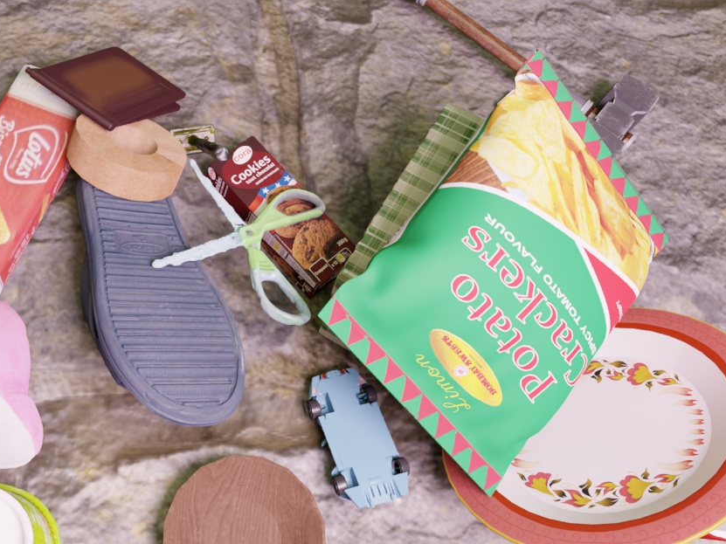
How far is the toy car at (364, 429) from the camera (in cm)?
62.2
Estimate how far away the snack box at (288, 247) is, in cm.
69.2
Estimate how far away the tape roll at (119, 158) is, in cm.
65.5
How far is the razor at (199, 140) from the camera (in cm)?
67.6
